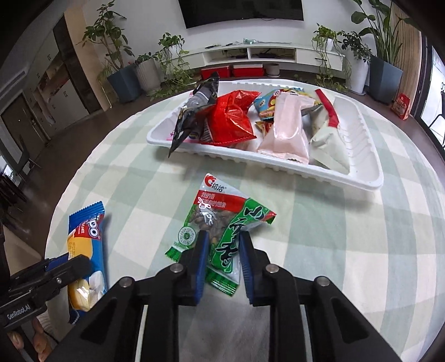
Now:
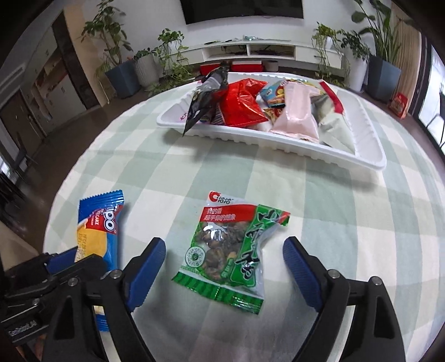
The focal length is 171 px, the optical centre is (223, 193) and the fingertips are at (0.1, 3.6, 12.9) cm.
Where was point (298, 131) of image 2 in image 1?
[286, 150]
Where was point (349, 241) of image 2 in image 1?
[336, 267]
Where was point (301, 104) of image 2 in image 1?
[290, 120]
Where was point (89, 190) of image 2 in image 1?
[84, 204]
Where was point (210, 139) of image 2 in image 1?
[198, 156]
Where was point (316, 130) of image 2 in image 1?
[307, 148]
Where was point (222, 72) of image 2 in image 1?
[212, 85]
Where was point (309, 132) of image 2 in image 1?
[298, 152]
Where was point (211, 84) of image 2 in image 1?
[198, 100]
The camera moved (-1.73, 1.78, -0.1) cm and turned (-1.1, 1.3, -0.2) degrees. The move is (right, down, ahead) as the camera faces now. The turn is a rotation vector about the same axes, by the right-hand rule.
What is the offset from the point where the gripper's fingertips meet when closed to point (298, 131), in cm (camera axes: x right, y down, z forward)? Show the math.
Match in image 1: (286, 150)
Lens distortion: too large to triangulate
Depth ≈ 13.8 cm
Right of the camera ≈ 6.8 cm
Down from the camera ≈ -5.7 cm
From the fingertips = (right, down, depth) - fingertips = (6.8, -5.7, 13.8) - (0.1, 3.6, 12.9) = (6.7, -9.3, 0.9) cm
Is that point where the fingertips would close? no
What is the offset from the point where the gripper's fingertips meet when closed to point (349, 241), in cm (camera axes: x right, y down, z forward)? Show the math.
Match in image 1: (336, 267)
Lens distortion: too large to triangulate
Depth ≈ 11.1 cm
Right of the camera ≈ 10.6 cm
Down from the camera ≈ 4.0 cm
From the fingertips = (right, down, depth) - fingertips = (10.6, 4.0, 11.1) - (0.1, 3.6, 12.9) = (10.5, 0.4, -1.8) cm
Is that point where the fingertips would close? no
